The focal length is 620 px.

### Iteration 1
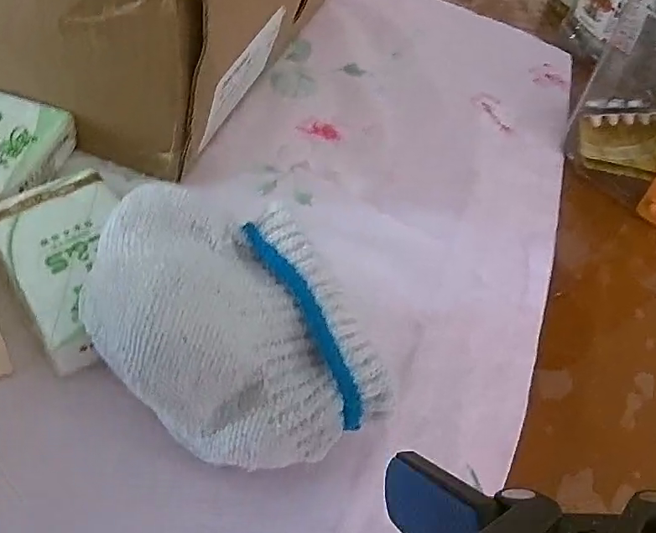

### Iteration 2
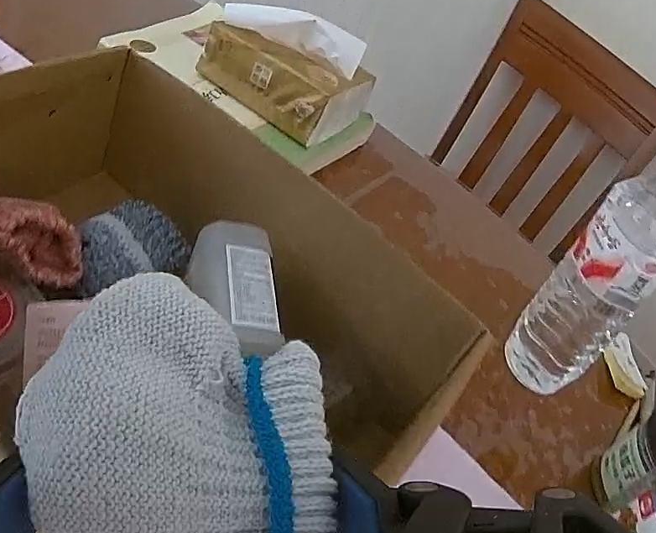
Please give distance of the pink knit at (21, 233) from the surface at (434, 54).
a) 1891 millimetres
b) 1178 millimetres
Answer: b
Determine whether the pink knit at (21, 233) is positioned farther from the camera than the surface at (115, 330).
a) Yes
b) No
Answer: a
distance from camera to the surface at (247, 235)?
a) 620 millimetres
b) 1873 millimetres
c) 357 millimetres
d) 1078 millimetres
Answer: c
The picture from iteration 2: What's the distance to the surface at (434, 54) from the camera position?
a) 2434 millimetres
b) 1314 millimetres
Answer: b
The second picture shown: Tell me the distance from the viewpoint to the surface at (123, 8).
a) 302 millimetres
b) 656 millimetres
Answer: b
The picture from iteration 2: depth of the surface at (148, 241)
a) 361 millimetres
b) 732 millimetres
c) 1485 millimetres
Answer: a
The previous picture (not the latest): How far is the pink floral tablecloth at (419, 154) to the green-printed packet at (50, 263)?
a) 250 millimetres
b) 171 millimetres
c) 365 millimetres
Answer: b
